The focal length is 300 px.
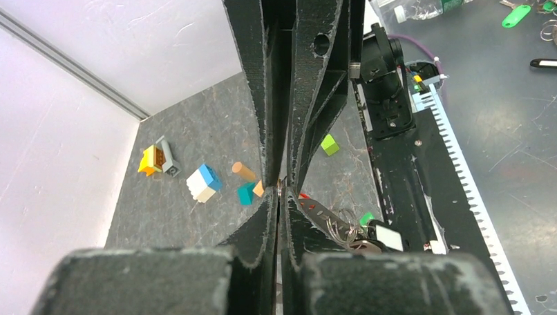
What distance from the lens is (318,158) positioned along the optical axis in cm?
56.8

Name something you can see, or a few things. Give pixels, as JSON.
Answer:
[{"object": "keyring", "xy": [336, 230]}]

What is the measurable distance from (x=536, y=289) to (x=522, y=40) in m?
0.380

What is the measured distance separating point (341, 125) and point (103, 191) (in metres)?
0.687

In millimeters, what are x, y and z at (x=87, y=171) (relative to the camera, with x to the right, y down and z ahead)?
(-523, 39, 820)

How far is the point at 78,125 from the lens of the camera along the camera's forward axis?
836mm

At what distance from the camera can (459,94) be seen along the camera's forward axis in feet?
1.587

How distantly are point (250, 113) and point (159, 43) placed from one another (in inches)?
13.13

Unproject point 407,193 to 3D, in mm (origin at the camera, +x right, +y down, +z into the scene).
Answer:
(197, 55, 452)

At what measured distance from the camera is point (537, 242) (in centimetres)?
34.8

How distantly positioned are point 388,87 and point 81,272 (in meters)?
0.539

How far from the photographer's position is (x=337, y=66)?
17.0 cm

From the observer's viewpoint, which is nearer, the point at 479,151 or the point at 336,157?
the point at 479,151

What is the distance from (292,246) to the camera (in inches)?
3.09

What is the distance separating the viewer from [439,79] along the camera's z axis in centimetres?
51.3

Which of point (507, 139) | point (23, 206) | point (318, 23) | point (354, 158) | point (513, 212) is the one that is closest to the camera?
point (318, 23)

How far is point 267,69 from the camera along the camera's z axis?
0.144 m

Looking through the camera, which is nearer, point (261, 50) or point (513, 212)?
point (261, 50)
